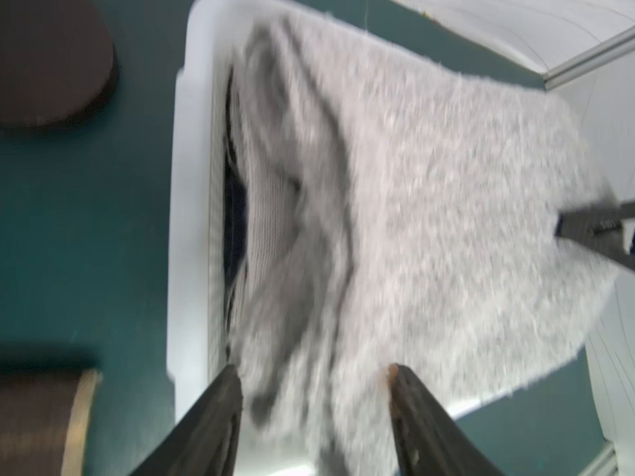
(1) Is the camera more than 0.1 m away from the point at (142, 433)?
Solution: yes
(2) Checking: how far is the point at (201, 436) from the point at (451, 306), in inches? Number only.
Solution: 6.3
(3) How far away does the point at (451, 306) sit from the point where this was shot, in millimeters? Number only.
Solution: 176
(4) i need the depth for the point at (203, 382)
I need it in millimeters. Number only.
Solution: 128
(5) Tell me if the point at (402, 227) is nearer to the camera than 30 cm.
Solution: yes
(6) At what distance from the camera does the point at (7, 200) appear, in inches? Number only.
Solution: 7.0
